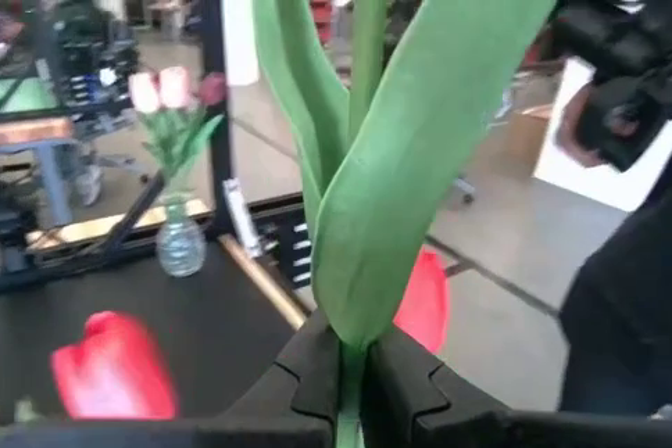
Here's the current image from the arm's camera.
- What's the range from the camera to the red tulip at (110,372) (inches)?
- 5.6 in
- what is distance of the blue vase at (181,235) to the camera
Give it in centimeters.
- 71.5 cm
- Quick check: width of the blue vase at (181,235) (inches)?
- 2.8 in
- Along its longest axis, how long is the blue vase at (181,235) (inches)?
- 5.3 in
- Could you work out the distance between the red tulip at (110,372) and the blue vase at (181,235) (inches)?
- 23.3 in
